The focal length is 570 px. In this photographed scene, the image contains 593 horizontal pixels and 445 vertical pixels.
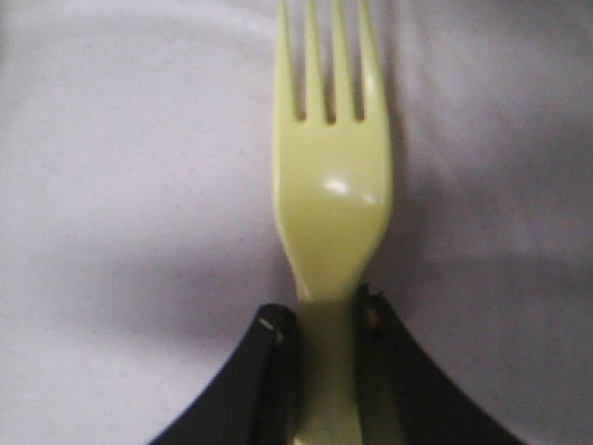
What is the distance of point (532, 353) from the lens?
12.5cm

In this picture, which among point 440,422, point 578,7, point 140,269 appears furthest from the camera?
point 140,269

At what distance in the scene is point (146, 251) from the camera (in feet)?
0.44

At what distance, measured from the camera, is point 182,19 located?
0.394 feet

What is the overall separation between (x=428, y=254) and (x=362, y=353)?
32mm

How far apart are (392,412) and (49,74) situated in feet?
0.33

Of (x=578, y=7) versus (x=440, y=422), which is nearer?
(x=440, y=422)

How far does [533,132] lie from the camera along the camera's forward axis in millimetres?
114

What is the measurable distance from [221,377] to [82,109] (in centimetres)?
7.2

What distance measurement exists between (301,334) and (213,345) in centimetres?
3.3

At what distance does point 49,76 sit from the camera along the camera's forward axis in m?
0.13

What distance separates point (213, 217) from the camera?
0.426 ft

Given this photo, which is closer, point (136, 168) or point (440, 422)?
point (440, 422)

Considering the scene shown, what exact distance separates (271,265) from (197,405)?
0.178 feet

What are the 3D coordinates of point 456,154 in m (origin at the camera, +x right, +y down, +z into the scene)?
(0.033, -0.014, 0.118)

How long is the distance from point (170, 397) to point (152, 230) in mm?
41

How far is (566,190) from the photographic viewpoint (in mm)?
115

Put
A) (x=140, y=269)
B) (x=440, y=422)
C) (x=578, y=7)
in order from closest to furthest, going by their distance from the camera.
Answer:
1. (x=440, y=422)
2. (x=578, y=7)
3. (x=140, y=269)

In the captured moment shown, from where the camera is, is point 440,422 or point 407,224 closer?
point 440,422

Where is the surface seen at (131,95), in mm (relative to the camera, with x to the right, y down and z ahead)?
(-36, -28, 125)

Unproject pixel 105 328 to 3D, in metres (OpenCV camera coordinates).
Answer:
(-0.045, 0.025, 0.139)

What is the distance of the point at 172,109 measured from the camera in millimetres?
125

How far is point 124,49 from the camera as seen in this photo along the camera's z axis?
123 mm
